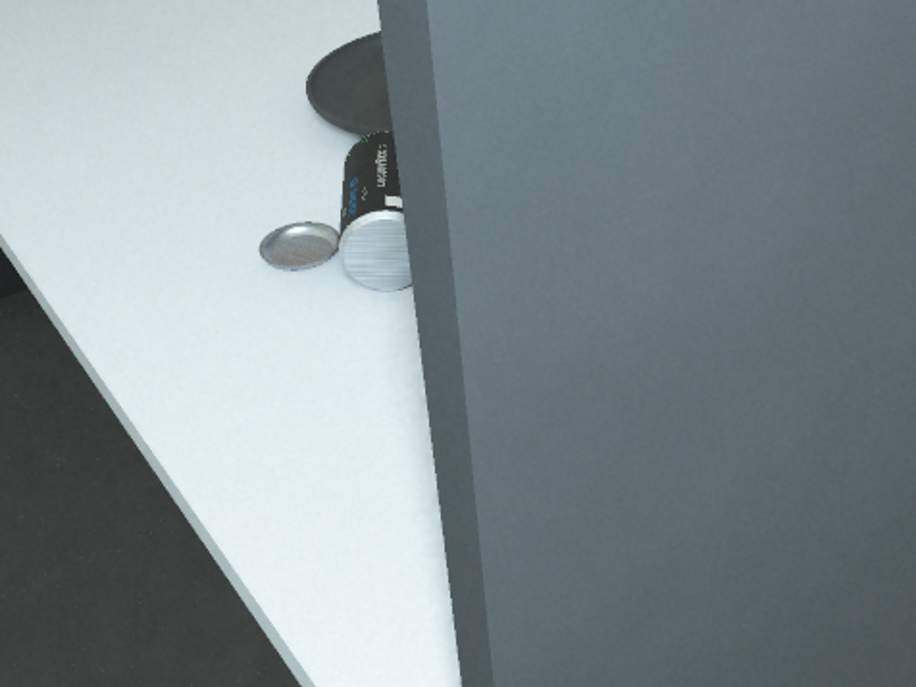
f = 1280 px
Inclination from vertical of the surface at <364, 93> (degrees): 90
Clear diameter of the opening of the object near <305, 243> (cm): 5.6
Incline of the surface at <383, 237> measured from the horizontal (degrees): 90
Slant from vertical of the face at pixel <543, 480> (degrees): 0
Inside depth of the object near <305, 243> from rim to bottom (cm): 0.7
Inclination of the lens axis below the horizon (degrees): 37
